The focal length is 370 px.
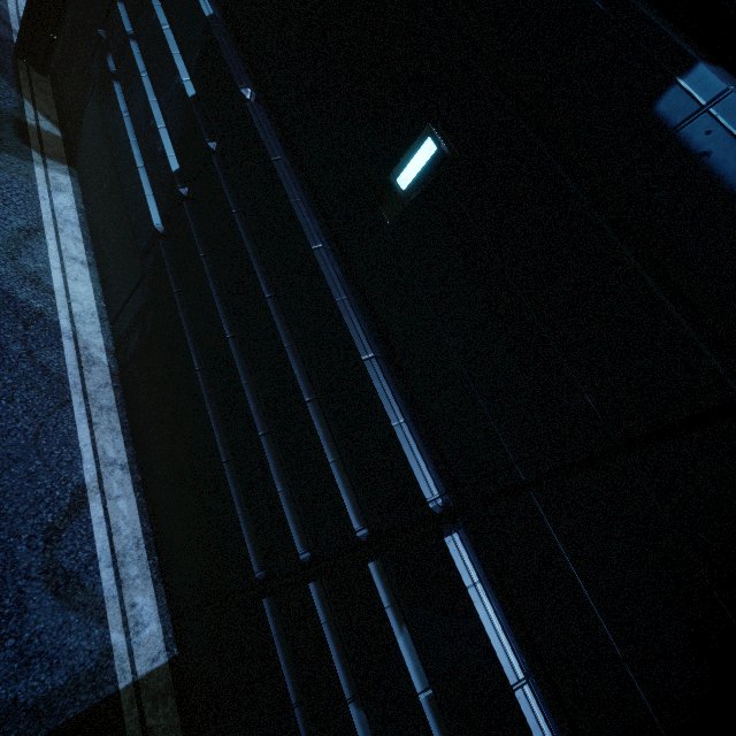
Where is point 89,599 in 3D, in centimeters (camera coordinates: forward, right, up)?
(573, -434, -361)

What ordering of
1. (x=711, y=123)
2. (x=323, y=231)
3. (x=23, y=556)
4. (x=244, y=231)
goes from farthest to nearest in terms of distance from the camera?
(x=23, y=556), (x=244, y=231), (x=323, y=231), (x=711, y=123)

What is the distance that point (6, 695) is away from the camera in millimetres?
4719

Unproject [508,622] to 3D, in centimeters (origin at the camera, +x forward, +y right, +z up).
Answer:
(314, 120, -217)

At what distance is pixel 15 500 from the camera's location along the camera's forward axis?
570cm

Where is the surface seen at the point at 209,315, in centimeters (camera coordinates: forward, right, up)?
(549, -236, 78)

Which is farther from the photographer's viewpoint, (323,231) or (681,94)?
(323,231)

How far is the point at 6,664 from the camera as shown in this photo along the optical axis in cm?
484

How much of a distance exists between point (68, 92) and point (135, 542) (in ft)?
40.1

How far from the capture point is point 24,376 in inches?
261

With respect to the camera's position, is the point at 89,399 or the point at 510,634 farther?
the point at 89,399

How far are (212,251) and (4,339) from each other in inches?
181

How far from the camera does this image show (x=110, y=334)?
819cm

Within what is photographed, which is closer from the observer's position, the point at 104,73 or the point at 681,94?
the point at 681,94

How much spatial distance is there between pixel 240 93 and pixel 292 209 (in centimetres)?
228

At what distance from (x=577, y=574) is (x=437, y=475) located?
4.27 ft

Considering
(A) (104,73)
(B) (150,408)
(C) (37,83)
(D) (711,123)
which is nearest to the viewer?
(D) (711,123)

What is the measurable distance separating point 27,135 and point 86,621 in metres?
11.2

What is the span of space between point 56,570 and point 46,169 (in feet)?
30.7

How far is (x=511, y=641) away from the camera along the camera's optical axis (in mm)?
3029

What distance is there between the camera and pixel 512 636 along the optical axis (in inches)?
121

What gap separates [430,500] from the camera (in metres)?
3.35

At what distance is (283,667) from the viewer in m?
4.39
